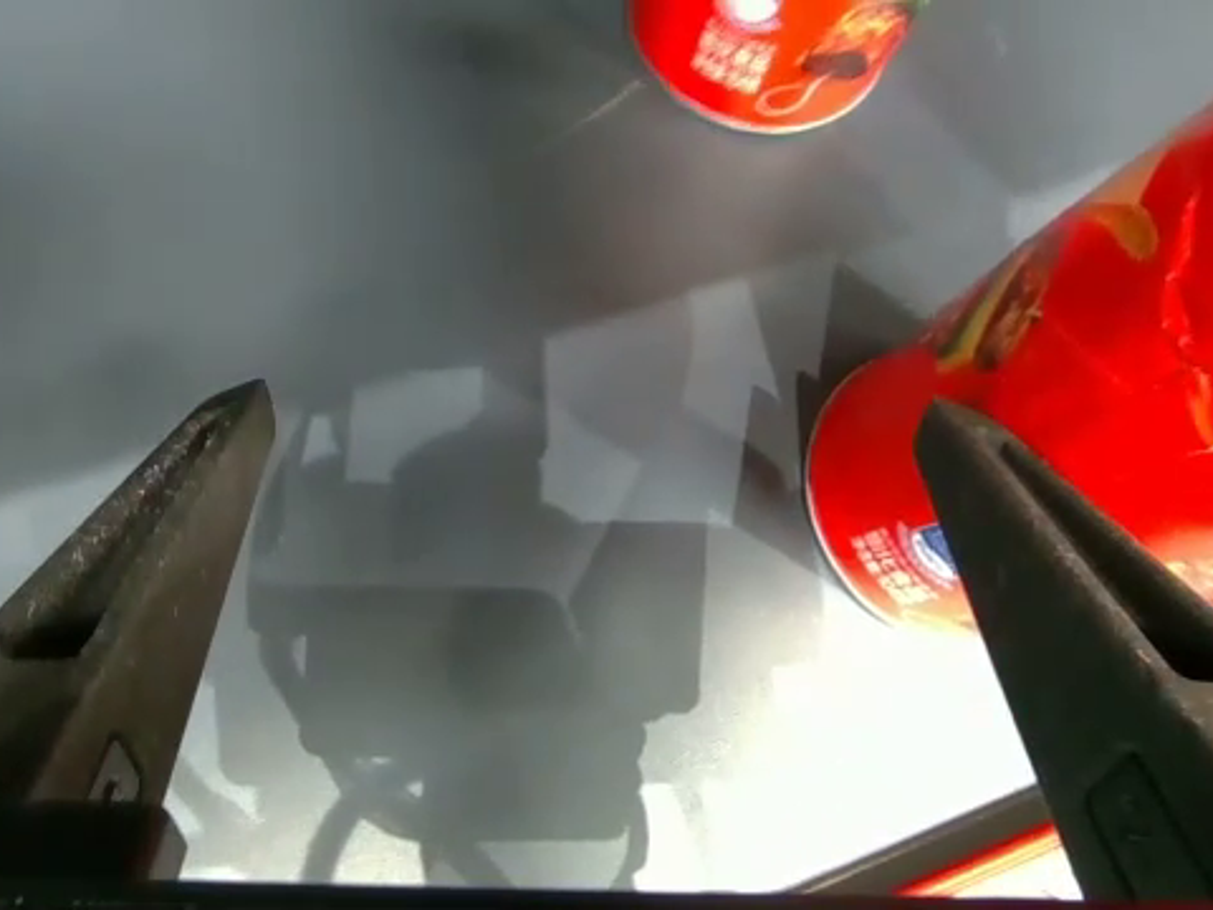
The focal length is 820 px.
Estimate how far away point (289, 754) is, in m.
0.160
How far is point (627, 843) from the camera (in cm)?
16.1
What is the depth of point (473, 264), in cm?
18.9
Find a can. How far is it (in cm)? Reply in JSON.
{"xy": [772, 64], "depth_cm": 18.2}
